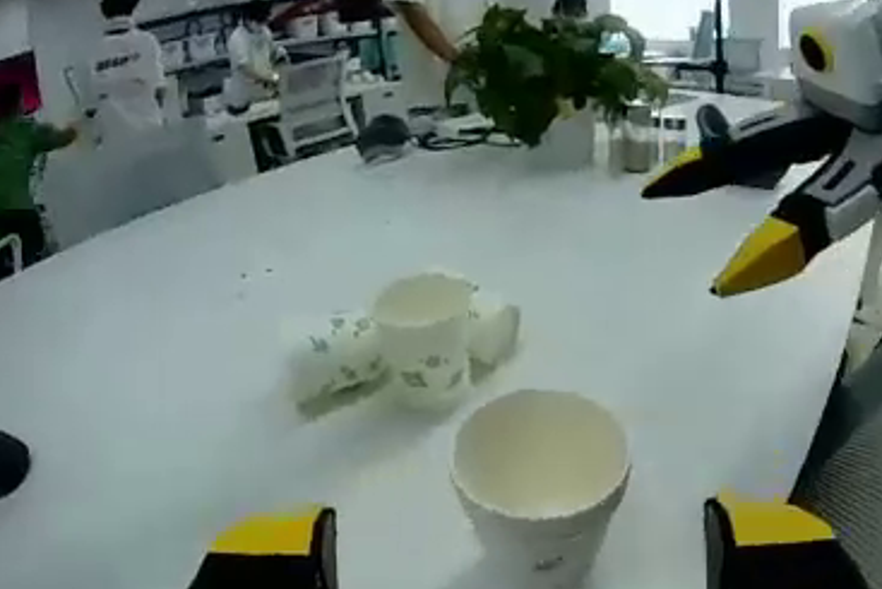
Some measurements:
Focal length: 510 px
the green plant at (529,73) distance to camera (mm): 789
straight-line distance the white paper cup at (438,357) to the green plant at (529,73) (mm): 596
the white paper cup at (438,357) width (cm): 5.8
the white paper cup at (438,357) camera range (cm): 33.3
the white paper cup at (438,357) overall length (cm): 9.7
